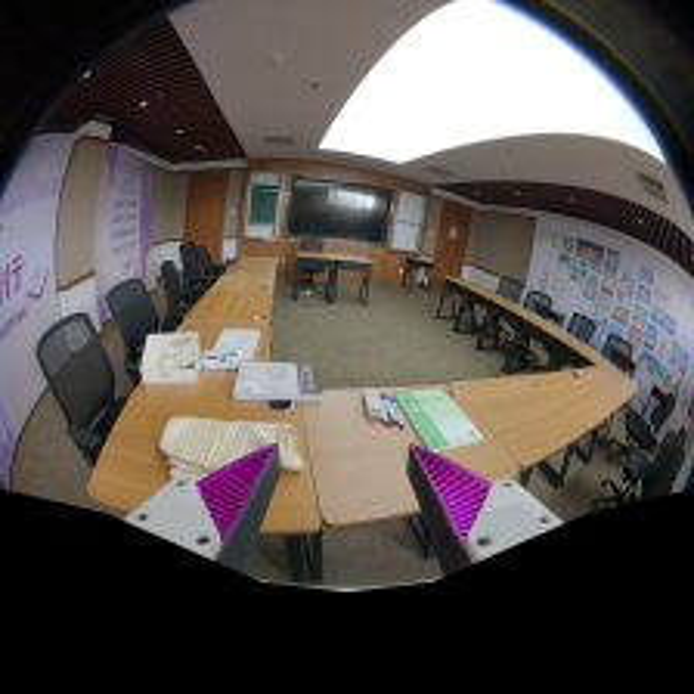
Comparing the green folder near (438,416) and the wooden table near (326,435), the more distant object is the green folder.
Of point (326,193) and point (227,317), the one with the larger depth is point (326,193).
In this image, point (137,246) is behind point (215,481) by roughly 3.04 m.
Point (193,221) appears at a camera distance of 4.68 m.
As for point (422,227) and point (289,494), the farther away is point (422,227).
